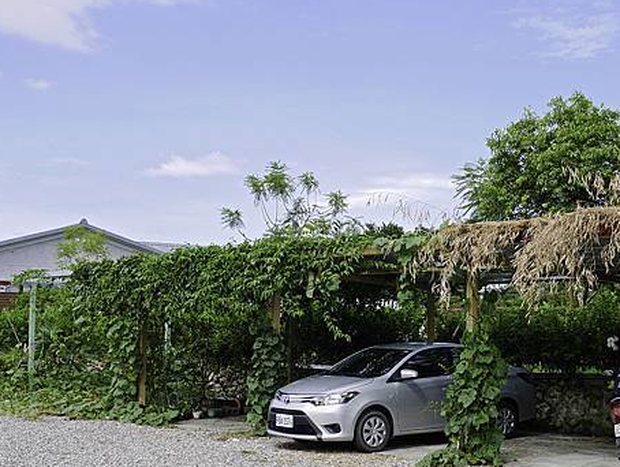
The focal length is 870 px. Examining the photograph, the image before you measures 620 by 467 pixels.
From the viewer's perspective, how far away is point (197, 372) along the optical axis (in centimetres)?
1563

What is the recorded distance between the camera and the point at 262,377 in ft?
42.2

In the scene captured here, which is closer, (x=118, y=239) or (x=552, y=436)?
(x=552, y=436)

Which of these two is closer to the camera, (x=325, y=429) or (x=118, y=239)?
(x=325, y=429)

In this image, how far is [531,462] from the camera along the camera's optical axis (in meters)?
10.2

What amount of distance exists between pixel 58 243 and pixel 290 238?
949 inches

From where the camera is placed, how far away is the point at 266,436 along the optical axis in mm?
12504

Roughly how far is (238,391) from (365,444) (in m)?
5.24

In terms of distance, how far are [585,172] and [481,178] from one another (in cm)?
404

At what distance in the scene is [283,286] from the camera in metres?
12.3

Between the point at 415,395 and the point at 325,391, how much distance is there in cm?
130

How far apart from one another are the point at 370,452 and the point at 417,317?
5.31m

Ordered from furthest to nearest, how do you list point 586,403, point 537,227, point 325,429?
point 586,403, point 325,429, point 537,227

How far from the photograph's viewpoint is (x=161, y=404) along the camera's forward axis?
15.0m

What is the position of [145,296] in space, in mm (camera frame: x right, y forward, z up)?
(-2710, 14422, -1048)

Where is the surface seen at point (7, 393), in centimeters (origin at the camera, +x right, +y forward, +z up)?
(-594, 1724, -316)

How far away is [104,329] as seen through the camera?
51.1 ft

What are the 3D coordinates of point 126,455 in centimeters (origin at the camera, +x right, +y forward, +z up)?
(-229, 1087, -276)

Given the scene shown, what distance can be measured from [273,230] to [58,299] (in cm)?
580

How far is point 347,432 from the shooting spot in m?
10.9

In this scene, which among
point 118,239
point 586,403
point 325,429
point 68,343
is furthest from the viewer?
point 118,239

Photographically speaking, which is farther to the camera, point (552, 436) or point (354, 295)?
point (354, 295)

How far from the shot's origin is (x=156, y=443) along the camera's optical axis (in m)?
12.0
